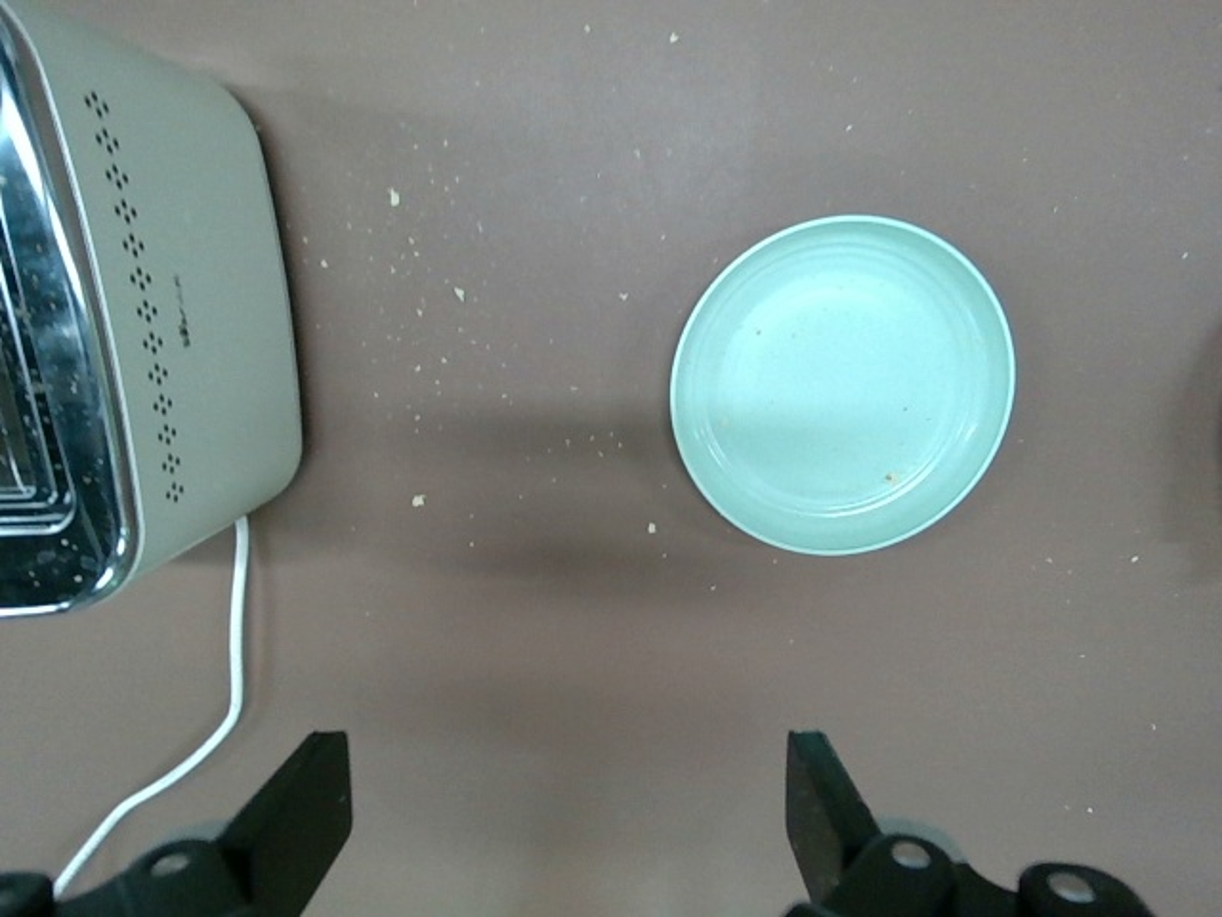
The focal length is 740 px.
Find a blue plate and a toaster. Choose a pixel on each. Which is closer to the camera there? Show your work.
Blue plate: at (842, 383), depth: about 44.8 cm
Toaster: at (149, 415), depth: about 30.8 cm
Comparison: 30.8 < 44.8
Closer to the camera: toaster
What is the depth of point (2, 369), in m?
0.28
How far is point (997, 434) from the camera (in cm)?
43.3
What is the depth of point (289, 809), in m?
0.12
